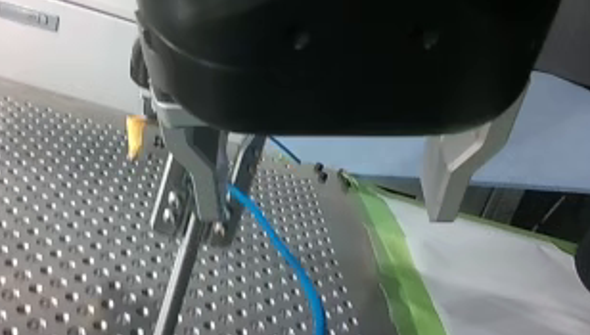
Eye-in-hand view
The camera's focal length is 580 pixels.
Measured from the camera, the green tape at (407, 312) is 43.4 cm away.
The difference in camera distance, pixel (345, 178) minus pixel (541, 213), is -47.5 cm.
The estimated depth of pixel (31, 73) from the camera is 109.2 cm.
